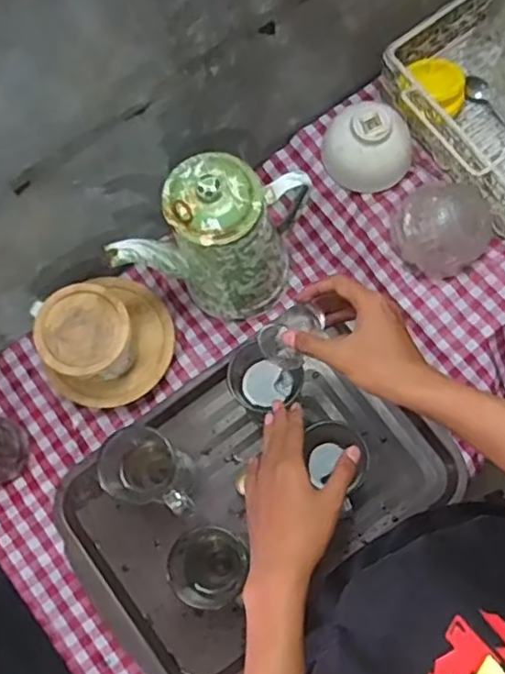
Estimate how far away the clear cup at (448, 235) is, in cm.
75.0
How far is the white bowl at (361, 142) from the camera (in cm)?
77.8
